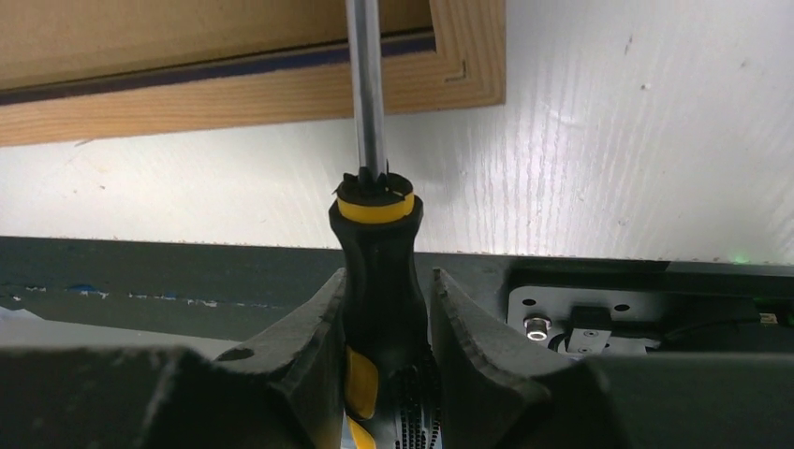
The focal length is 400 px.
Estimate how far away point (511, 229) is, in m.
0.16
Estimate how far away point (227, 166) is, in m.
0.16
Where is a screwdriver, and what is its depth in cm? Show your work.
Pixel: (392, 383)
Edge pixels: (332, 228), (419, 221)
Size in the image = √((419 - 332)² + (228 - 221)²) = 87 px
True size ≈ 2.3 cm
Depth = focal length × true size / size in the image = 400 × 2.3 / 87 = 10.6 cm
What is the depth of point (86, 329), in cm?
35.9
